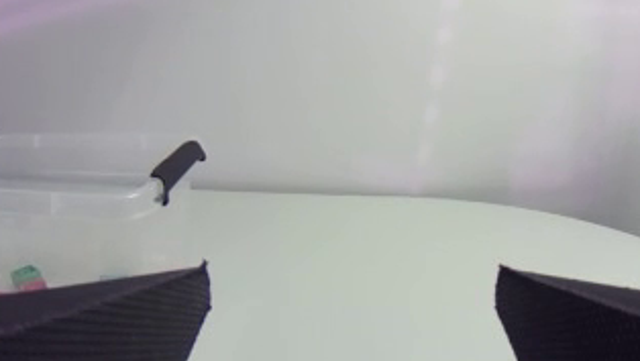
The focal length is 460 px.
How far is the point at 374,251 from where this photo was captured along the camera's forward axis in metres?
0.611

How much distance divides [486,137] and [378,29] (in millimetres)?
275

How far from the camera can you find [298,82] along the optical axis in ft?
2.576

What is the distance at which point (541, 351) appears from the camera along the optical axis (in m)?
0.079

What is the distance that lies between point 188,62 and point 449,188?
0.526 m

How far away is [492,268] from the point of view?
0.561 m

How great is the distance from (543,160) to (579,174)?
0.304 ft

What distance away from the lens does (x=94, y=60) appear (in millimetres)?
787

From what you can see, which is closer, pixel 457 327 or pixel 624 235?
pixel 457 327

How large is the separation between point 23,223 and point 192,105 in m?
0.530

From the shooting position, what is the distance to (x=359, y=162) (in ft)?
2.707

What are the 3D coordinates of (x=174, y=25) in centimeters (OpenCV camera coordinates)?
(-26.2, -27.0, 76.2)

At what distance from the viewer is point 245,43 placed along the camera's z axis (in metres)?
0.768

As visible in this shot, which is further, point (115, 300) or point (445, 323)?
point (445, 323)

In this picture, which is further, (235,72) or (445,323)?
(235,72)

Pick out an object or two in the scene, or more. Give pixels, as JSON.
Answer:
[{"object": "container", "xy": [31, 182]}]

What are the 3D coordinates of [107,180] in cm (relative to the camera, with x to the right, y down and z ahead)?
(-22.8, 0.2, 46.0)

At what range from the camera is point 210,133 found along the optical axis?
2.694 feet
